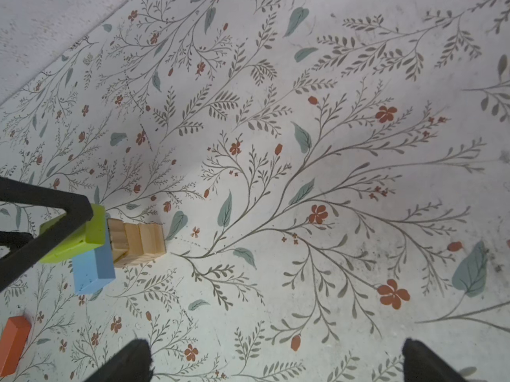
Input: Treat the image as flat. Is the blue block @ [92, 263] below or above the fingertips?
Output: In the image, the blue block @ [92, 263] is above the fingertips.
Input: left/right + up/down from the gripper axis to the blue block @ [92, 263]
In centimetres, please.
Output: It's 14.1 centimetres to the left and 4.2 centimetres down in the gripper's frame.
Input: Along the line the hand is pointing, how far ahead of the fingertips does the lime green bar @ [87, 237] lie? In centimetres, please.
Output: About 10.3 centimetres.
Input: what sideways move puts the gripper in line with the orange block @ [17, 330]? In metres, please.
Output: Just about 0.325 metres to the left.
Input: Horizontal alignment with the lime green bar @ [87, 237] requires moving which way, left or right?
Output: Easy: left.
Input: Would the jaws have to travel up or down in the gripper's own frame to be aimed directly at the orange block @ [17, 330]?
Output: It's down in the gripper's frame.
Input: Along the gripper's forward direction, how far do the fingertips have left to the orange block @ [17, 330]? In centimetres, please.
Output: Still 17.2 centimetres.
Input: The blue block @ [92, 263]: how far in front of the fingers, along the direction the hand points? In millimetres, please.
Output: That'd be 104 millimetres.
